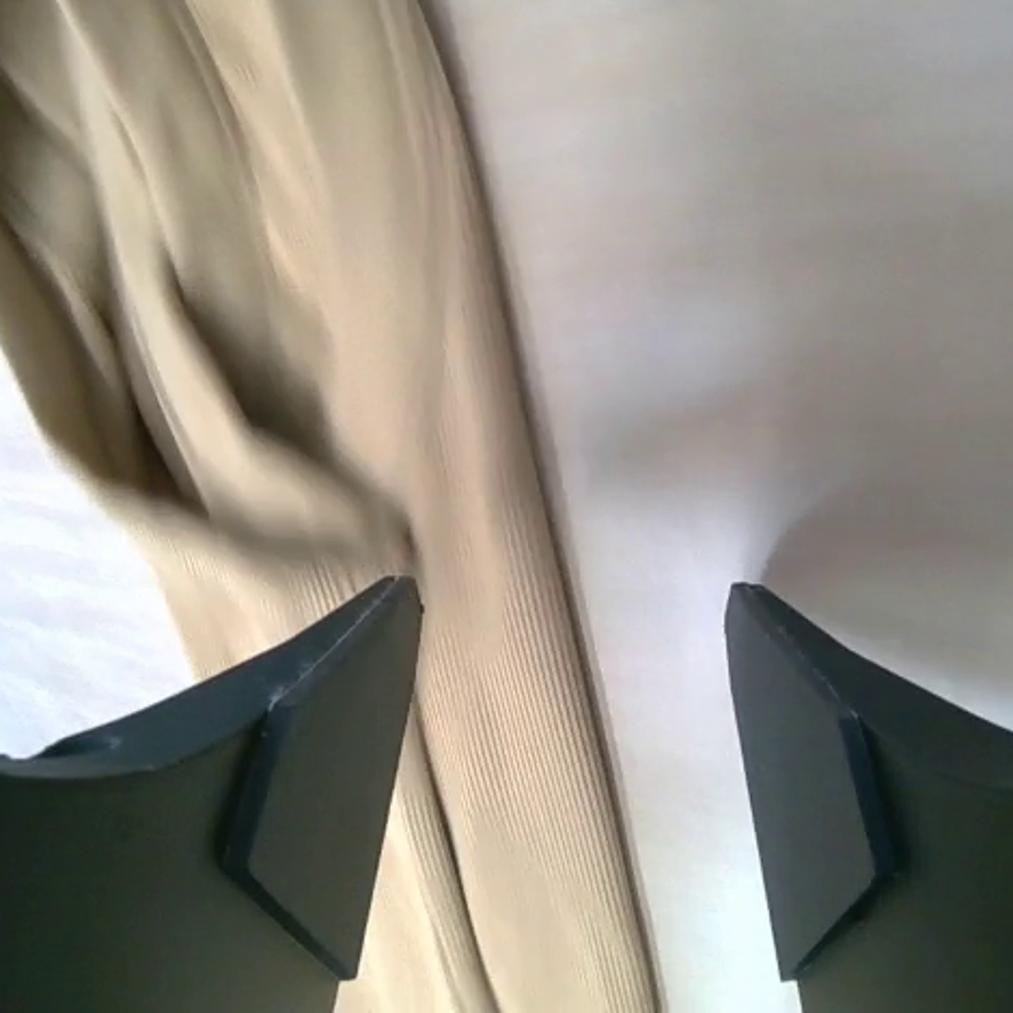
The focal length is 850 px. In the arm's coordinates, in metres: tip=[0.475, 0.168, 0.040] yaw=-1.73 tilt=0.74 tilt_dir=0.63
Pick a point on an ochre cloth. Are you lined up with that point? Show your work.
Ochre cloth: at (218, 238)
Where the gripper would land, going straight down: (633, 550)
Error right in the image ≈ -0.109 m
Error up in the image ≈ 0.054 m
Image right, in the arm's axes = (cos(yaw), sin(yaw)) = (cos(-1.73), sin(-1.73)) = (-0.159, -0.987)
Image up, in the arm's axes = (-sin(yaw), cos(yaw)) = (0.987, -0.159)
Move = error right × image right + error up × image up = -0.109 × (-0.159, -0.987) + 0.054 × (0.987, -0.159) = (0.071, 0.099) m
Target = tip + move = (0.475, 0.168) + (0.071, 0.099) = (0.546, 0.267) m
Distance to move = √(0.071² + 0.099²) = 0.122 m
Lined up (within 0.02 m)? 0.122 ≥ 0.02, so no
